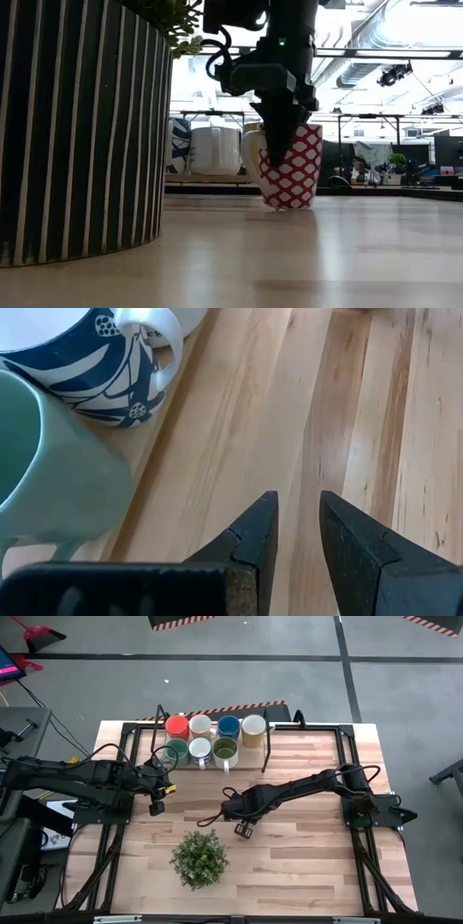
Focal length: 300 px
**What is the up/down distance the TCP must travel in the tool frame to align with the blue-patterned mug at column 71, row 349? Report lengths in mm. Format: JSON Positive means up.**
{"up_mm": 54}

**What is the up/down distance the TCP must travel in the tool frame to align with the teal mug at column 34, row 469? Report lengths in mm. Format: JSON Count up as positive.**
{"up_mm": 4}

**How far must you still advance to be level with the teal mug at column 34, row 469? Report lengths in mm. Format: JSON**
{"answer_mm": 23}

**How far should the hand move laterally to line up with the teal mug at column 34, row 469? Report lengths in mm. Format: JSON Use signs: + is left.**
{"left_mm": 116}

